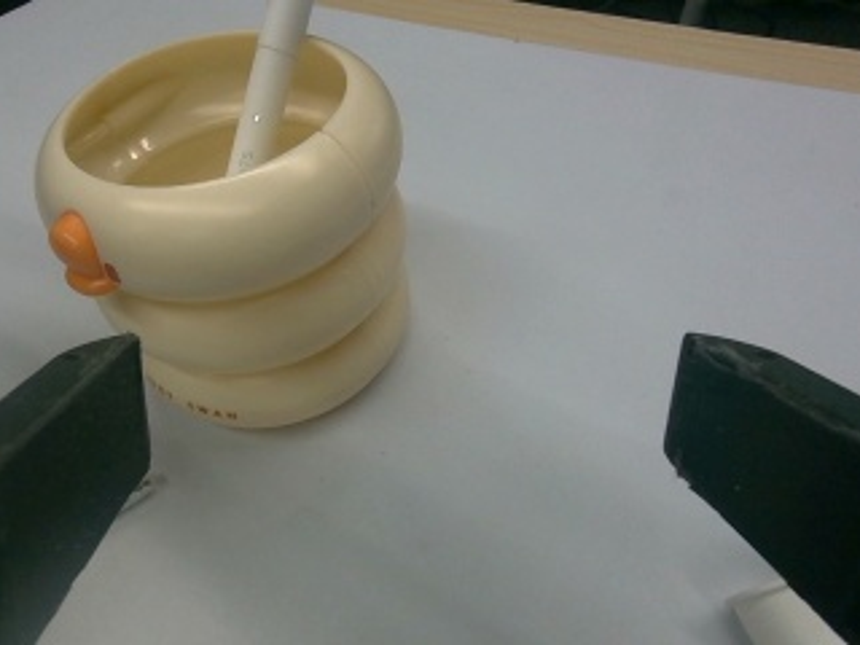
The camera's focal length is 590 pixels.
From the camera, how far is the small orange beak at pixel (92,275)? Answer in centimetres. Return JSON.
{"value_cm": 14}
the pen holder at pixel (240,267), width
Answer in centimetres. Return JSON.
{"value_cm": 9}
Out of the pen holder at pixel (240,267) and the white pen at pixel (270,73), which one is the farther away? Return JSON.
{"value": "white pen"}
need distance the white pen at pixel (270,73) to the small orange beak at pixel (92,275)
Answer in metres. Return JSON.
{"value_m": 0.08}
